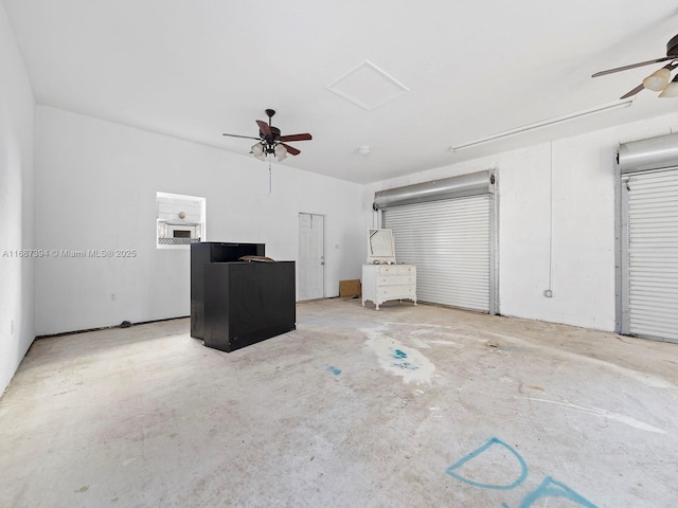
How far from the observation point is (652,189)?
387 centimetres

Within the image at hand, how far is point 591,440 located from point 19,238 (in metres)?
5.07

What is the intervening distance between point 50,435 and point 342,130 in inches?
172

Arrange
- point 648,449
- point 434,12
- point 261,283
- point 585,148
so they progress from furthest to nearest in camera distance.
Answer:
point 585,148 > point 261,283 > point 434,12 > point 648,449

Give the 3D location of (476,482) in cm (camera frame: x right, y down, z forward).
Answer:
(68, 114, 140)

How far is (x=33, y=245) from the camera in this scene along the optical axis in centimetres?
358

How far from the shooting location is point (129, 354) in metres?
3.16

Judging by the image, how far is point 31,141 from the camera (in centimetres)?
337

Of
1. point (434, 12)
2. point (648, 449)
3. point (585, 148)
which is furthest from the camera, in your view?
point (585, 148)

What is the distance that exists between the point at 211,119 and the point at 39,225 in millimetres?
2643

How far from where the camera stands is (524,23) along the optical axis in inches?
90.0

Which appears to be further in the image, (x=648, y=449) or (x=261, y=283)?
(x=261, y=283)

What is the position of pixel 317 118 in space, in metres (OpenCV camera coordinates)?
(-0.30, -1.88, 3.89)

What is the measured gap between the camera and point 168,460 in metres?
1.54

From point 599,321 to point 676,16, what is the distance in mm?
3763

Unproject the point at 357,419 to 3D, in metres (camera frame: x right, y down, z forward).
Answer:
(0.13, 1.14, 1.93)

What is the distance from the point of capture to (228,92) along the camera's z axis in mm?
3289

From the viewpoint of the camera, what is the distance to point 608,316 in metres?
4.17

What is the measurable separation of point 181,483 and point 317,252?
566 centimetres

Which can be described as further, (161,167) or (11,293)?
(161,167)

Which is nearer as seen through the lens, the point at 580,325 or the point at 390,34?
the point at 390,34

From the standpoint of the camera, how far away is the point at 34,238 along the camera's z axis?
364cm

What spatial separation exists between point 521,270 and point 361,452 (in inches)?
187
